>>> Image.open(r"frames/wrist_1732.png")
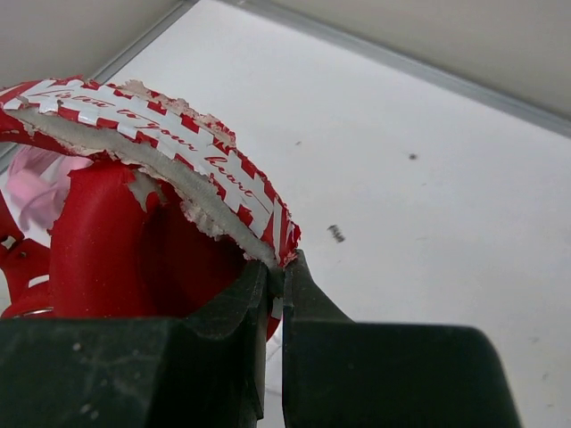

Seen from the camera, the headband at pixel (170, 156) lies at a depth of 10 centimeters.
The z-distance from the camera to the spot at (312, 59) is 63 centimeters.
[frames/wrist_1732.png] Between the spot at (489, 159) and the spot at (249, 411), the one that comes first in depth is the spot at (249, 411).
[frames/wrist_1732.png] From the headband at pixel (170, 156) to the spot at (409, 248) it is 41 centimeters.
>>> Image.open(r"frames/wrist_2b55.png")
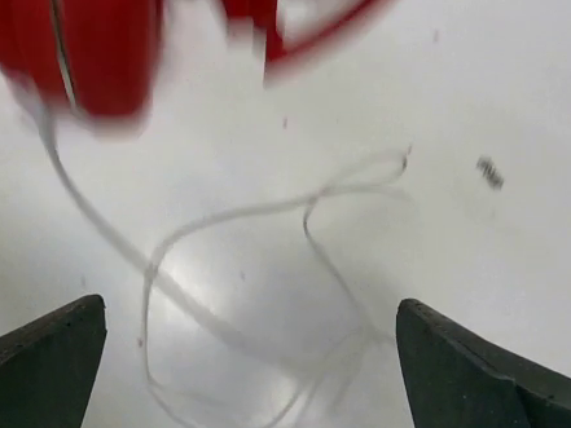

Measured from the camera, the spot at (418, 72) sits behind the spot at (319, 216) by 8 centimeters.
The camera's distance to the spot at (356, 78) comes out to 49 centimeters.
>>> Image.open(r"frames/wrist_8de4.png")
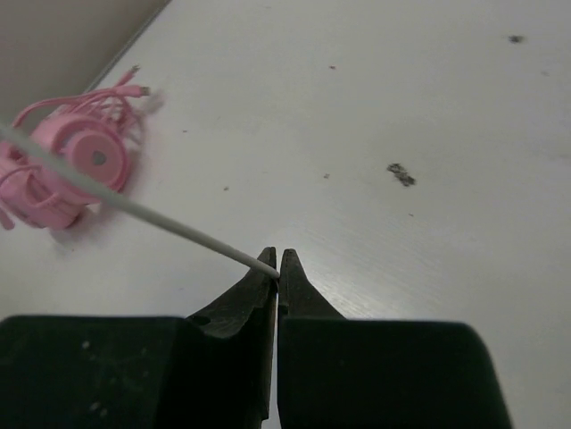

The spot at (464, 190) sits 27 centimeters from the camera.
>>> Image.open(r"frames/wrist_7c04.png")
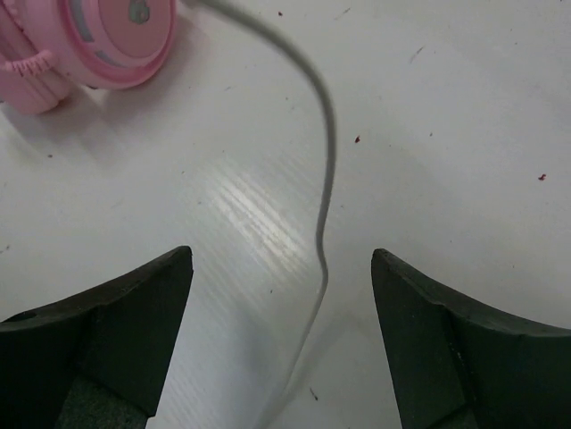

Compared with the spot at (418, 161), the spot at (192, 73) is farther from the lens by 4 centimeters.
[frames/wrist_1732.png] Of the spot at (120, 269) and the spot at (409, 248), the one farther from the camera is the spot at (409, 248).
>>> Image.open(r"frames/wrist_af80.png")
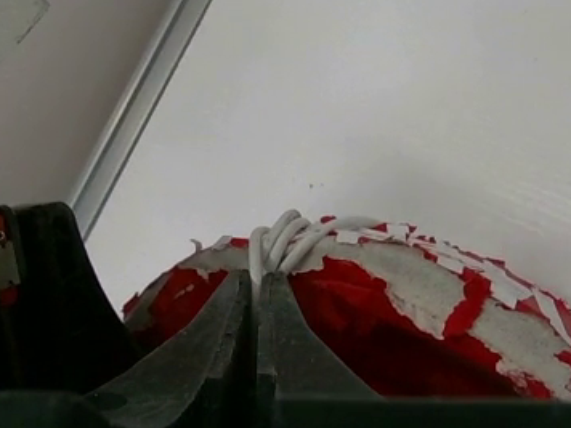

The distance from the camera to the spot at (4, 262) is 13 centimeters.
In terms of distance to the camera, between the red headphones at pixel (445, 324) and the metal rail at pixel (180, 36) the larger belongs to the metal rail.
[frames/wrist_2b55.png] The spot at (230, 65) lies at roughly 50 centimeters from the camera.
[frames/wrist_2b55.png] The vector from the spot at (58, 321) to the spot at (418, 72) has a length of 44 centimeters.
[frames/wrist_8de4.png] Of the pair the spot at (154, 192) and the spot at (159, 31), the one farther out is the spot at (159, 31).
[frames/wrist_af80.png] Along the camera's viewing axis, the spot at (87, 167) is 45 centimeters out.
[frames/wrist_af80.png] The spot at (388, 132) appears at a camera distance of 29 centimeters.
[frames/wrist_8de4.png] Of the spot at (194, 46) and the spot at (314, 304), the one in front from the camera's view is the spot at (314, 304).
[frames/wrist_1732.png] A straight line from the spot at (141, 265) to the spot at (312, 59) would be 60 centimeters long.
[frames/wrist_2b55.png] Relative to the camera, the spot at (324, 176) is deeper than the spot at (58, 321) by 31 centimeters.
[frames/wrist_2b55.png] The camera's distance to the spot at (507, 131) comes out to 45 centimeters.
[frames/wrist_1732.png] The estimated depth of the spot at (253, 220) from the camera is 12 centimeters.
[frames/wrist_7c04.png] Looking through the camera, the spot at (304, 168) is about 22 centimeters away.
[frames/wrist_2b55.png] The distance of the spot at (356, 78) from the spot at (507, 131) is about 14 centimeters.
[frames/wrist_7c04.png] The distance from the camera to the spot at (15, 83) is 20 centimeters.
